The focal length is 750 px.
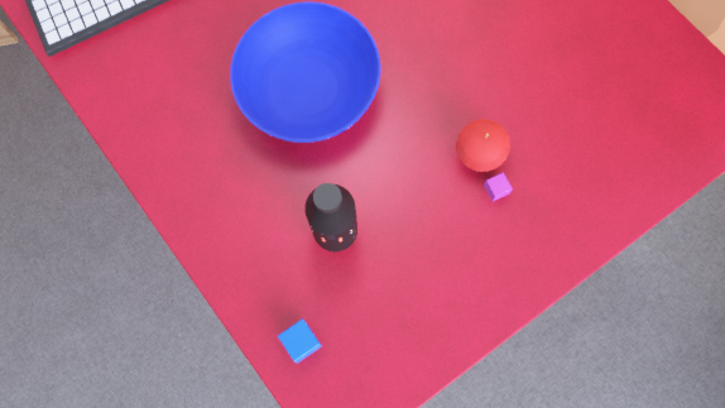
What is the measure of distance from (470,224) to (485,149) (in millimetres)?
97

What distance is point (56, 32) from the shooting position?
1002 millimetres

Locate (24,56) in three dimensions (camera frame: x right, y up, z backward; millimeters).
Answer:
(-877, 385, -1876)

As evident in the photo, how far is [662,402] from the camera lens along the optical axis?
1.64 metres

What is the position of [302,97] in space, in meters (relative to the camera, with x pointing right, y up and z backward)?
(-0.079, 0.140, -0.984)

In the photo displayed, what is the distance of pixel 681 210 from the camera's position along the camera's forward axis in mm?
1747

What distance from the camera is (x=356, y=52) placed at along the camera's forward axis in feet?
3.21

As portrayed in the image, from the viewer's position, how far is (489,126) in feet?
3.00

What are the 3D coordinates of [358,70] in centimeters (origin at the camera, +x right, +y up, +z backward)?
(-0.6, 17.4, -97.8)

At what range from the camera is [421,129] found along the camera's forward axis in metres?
0.97

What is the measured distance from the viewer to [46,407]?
5.428 feet

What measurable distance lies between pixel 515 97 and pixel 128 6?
1.760 feet

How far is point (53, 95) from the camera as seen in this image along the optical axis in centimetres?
184.7

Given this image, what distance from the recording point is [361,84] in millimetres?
971
